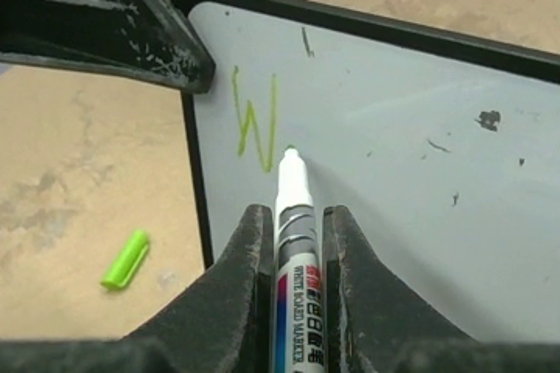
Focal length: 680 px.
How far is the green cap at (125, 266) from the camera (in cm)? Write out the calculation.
True size ≈ 4.0 cm
Edges: (110, 288), (146, 236)
Size in the image = sqrt((146 - 110)^2 + (288 - 236)^2) = 63 px
Distance from the camera = focal length * true size / size in the image = 680 * 4.0 / 63 = 43.2 cm
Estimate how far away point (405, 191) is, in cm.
19.8
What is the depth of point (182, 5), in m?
0.221
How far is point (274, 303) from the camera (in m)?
0.115
